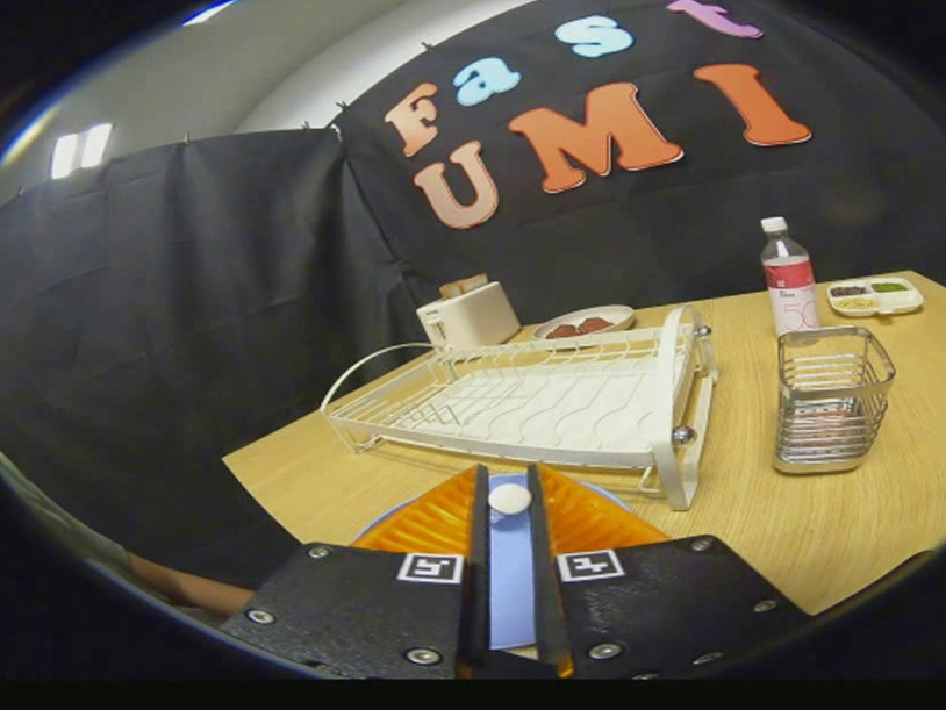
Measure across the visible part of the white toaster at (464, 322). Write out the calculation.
Real span ≈ 19.2 cm
Edges: (428, 335), (511, 307)
Span in pixels = √((511 - 428)² + (335 - 307)²) = 88 px
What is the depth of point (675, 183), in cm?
60.6
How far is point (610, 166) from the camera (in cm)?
66.5
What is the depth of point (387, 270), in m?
1.15
